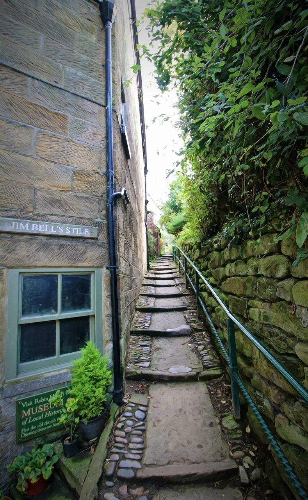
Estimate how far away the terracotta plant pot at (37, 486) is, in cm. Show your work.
Endpoints: (40, 475), (40, 494)
Physical size ≈ 13.1 cm
Size in pixels = 494 - 475 = 19 px
Focal length ≈ 210 px
Depth = focal length × physical size / size in pixels = 210 × 13.1 / 19 = 144.8 cm
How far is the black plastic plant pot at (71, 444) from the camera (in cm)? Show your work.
Endpoints: (68, 435), (68, 458)
Physical size ≈ 17.4 cm
Size in pixels = 458 - 435 = 23 px
Depth = focal length × physical size / size in pixels = 210 × 17.4 / 23 = 158.9 cm
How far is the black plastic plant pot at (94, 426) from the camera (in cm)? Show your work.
Endpoints: (78, 429), (106, 415)
Physical size ≈ 25.1 cm
Size in pixels = √((106 - 78)² + (429 - 415)²) = 31 px
Depth = focal length × physical size / size in pixels = 210 × 25.1 / 31 = 170.0 cm
